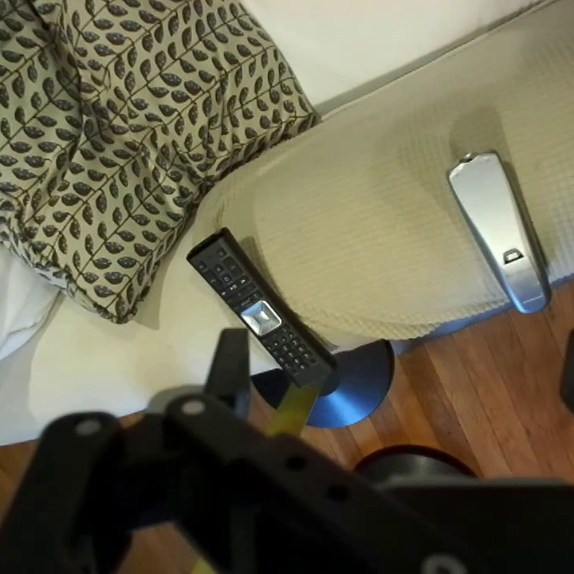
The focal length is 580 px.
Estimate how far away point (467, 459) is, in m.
1.344
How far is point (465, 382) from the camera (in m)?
1.273
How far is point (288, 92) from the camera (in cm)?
71.1
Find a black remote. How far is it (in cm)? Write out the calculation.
Pixel: (216, 257)
Endpoints: (204, 240), (325, 380)
Span in pixels = √((325 − 204)² + (380 − 240)²) = 185 px
Physical span ≈ 19.6 cm
Distance = focal length × physical span / span in pixels = 580 × 19.6 / 185 = 61.4 cm
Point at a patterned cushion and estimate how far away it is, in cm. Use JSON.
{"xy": [78, 110], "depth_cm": 62.2}
